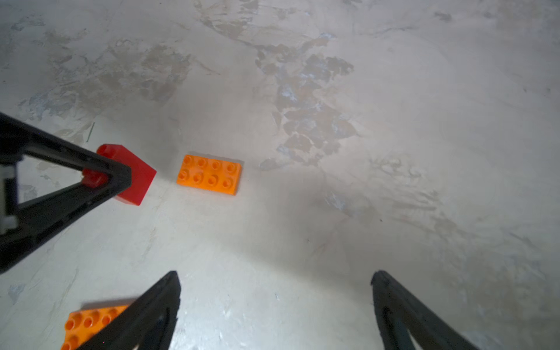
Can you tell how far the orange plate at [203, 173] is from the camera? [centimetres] The depth is 21.0 cm.
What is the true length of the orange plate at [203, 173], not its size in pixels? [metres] It's 0.065 m long.
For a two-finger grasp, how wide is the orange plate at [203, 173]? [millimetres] 31 mm wide.
